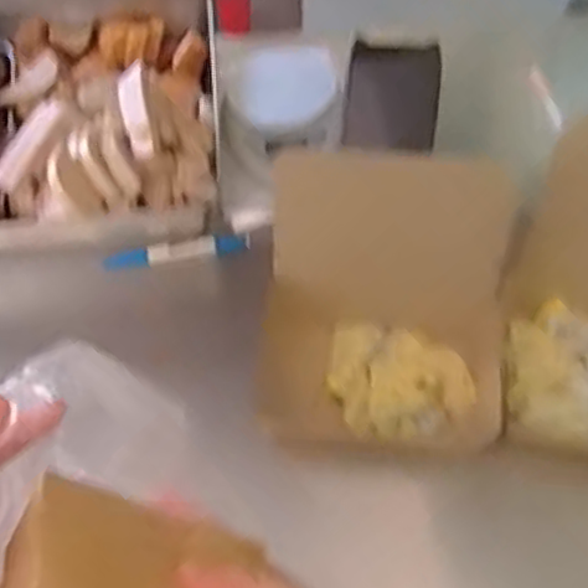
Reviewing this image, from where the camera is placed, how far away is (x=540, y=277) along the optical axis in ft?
2.243

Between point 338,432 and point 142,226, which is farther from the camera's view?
point 142,226

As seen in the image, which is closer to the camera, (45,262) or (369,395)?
(369,395)

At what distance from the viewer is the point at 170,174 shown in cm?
73.2

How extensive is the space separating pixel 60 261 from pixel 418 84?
16.83 inches

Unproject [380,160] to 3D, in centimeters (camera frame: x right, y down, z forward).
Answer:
(6.5, -9.9, 61.8)

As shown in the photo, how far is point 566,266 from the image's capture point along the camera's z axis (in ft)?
2.237

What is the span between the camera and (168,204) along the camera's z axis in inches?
28.41

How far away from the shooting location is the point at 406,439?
2.111ft

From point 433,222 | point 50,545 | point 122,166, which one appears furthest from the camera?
point 122,166

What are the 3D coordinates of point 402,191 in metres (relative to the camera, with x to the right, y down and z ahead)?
(0.083, -0.077, 0.625)

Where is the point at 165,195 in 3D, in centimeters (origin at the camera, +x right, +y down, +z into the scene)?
(-11.3, -8.6, 72.3)

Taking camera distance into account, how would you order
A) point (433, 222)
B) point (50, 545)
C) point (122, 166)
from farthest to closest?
point (122, 166) > point (433, 222) > point (50, 545)

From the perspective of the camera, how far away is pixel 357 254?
650 mm

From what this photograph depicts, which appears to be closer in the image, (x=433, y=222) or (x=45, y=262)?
(x=433, y=222)

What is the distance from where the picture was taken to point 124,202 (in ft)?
2.363

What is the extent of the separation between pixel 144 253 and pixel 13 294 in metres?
0.134

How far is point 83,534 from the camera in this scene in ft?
1.101

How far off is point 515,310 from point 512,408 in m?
0.089

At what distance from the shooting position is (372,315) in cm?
67.1

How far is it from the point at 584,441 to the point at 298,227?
0.925ft

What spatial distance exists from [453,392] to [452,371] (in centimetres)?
1.8

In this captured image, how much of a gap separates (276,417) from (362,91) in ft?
1.354
